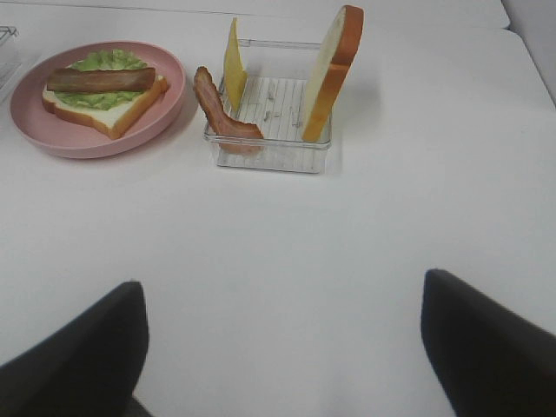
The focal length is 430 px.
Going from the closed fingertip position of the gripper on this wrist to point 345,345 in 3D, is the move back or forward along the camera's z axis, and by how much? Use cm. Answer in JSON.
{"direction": "forward", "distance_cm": 23.6}

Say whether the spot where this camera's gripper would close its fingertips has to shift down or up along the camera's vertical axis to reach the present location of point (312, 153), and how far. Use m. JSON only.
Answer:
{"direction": "up", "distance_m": 0.072}

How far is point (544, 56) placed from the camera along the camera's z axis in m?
0.591

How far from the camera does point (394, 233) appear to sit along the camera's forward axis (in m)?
0.429

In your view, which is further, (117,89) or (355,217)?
(117,89)

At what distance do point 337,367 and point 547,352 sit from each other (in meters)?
0.290

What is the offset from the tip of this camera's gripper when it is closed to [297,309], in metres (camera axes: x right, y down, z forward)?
(0.017, 0.071, 0.257)

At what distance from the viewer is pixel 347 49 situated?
419 mm

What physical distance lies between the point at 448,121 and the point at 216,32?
367 millimetres

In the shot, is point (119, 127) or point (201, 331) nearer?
point (201, 331)

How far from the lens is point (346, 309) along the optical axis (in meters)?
0.377

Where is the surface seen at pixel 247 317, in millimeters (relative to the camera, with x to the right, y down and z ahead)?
(-26, 107, 373)

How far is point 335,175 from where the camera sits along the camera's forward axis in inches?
18.85

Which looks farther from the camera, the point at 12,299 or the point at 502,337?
the point at 12,299

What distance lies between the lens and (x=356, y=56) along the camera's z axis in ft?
2.055

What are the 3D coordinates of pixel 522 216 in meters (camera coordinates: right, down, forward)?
(0.246, 0.025, 0.441)

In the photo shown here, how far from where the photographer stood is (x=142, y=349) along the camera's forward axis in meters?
0.114

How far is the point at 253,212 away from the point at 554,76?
1.429 feet

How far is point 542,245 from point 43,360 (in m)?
0.450

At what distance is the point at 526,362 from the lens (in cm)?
7.6

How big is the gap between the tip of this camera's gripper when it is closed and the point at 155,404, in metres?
0.262

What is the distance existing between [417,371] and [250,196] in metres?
0.226

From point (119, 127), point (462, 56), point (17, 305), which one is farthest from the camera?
point (462, 56)

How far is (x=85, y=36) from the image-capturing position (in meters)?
0.661

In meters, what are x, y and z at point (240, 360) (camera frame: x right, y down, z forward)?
(-0.030, 0.135, 0.349)

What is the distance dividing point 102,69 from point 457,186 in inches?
17.74

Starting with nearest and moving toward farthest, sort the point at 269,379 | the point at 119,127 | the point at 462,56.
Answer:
the point at 269,379 → the point at 119,127 → the point at 462,56
